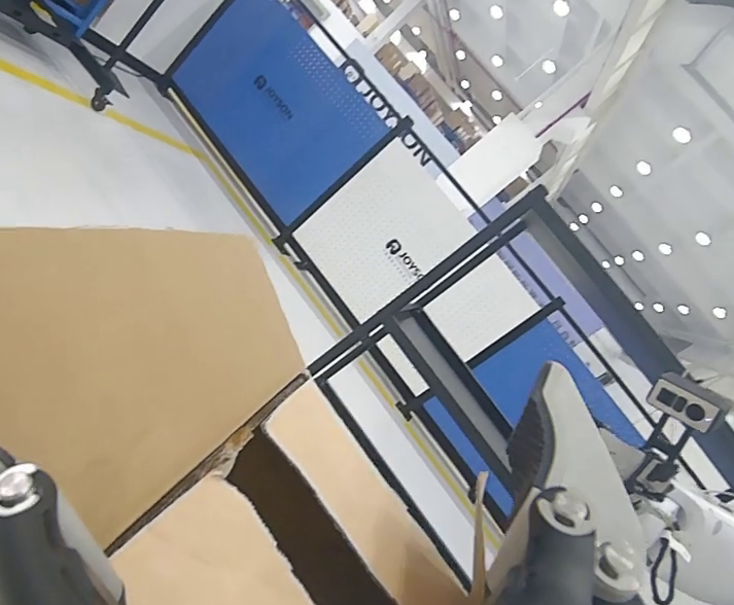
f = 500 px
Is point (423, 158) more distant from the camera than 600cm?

Nope.

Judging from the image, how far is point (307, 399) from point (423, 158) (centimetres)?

308cm.

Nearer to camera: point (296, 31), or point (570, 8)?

Point (296, 31).

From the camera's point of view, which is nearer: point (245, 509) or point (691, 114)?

Point (245, 509).

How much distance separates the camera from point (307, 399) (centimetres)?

34cm.

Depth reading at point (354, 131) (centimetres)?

329cm.

